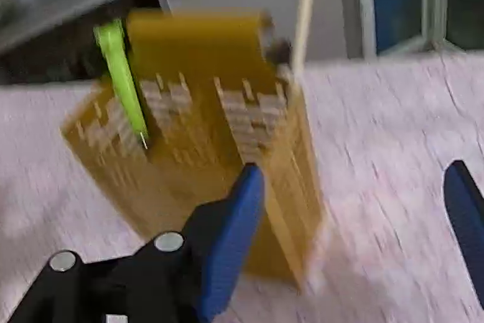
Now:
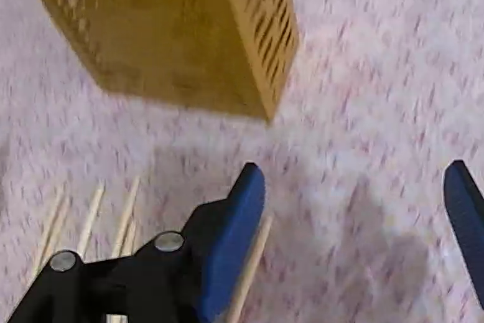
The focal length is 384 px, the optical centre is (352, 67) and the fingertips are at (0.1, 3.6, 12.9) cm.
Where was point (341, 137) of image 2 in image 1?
[363, 306]
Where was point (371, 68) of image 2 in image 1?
[392, 241]
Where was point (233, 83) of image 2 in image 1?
[264, 256]
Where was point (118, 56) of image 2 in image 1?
[153, 210]
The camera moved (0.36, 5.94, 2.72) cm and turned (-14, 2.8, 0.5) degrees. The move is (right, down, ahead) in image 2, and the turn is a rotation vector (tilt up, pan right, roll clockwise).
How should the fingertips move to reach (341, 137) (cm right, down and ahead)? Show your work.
Same point in image 1: (363, 306)
Lens distortion: too large to triangulate
Depth by eye ≈ 22.5 cm
Right of the camera = (x - centre x) · depth / focal length = (341 - 352) · 22.5 / 384 = -0.6 cm
Down from the camera = (y - centre y) · depth / focal length = (137 - 67) · 22.5 / 384 = 4.1 cm
Offset = (right, down, depth) - fingertips = (-0.6, 4.1, 22.5) - (0.1, 3.6, 12.9) = (-0.7, 0.5, 9.6) cm
Would the fingertips close on that exact spot? no
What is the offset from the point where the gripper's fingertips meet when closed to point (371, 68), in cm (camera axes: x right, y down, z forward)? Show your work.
Same point in image 1: (392, 241)
Lens distortion: too large to triangulate
Depth by eye ≈ 25.8 cm
Right of the camera = (x - centre x) · depth / focal length = (371 - 352) · 25.8 / 384 = 1.3 cm
Down from the camera = (y - centre y) · depth / focal length = (68 - 67) · 25.8 / 384 = 0.1 cm
Offset = (right, down, depth) - fingertips = (1.3, 0.1, 25.8) - (0.1, 3.6, 12.9) = (1.2, -3.5, 12.9) cm
Would the fingertips close on that exact spot? no
